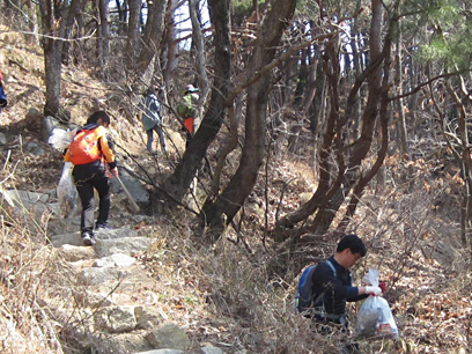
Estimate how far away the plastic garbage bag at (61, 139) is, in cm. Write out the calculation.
Edges: (67, 129), (57, 150)
True size ≈ 28.7 cm
Size in the image = sqrt((67 - 57)^2 + (150 - 129)^2) = 23 px
Focal length ≈ 710 px
Depth = focal length * true size / size in the image = 710 * 28.7 / 23 = 886.0 cm
